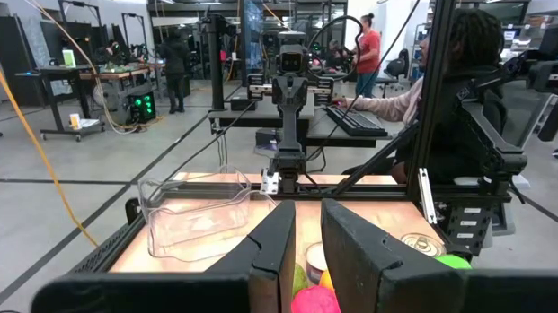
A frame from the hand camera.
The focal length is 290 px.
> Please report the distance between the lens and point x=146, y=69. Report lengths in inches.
183.6 inches
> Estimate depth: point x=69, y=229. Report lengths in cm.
207.3 centimeters
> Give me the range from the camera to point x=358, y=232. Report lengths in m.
0.076 meters
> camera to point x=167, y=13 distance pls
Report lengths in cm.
505.4 centimeters
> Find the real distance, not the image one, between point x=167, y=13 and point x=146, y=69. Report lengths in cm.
117.6 centimeters
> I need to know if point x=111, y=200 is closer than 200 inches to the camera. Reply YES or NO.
YES
